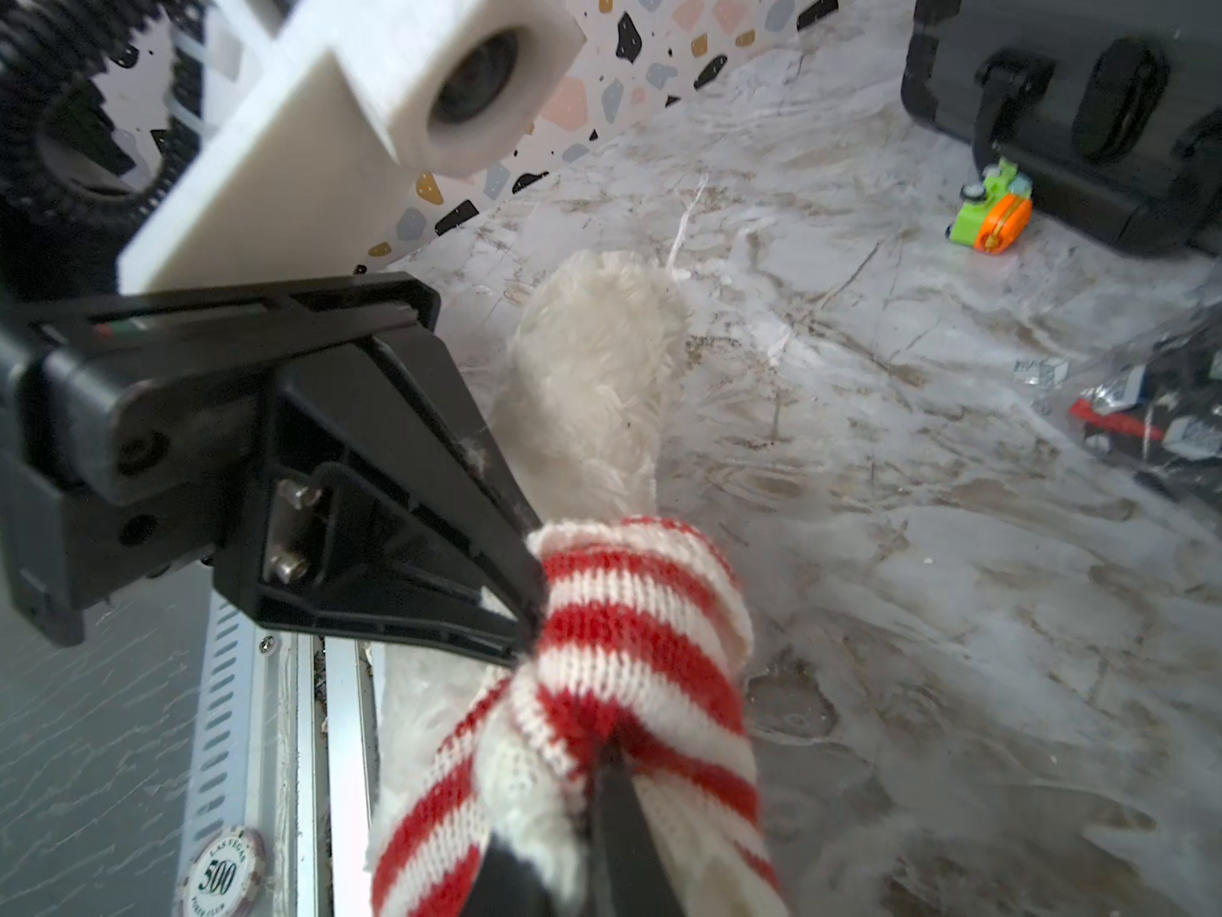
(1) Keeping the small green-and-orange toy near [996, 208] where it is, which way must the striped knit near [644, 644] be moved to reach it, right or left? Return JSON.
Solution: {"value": "right"}
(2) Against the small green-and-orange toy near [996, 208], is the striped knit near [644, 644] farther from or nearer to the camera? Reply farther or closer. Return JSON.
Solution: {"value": "closer"}
